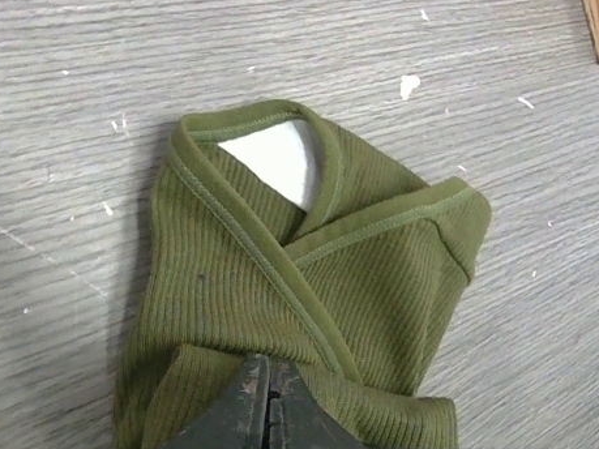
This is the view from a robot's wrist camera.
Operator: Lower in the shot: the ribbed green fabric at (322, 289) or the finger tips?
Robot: the finger tips
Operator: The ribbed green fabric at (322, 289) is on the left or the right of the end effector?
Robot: right
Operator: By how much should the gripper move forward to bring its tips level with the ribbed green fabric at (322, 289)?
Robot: 32 mm
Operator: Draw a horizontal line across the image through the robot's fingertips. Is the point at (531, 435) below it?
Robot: yes
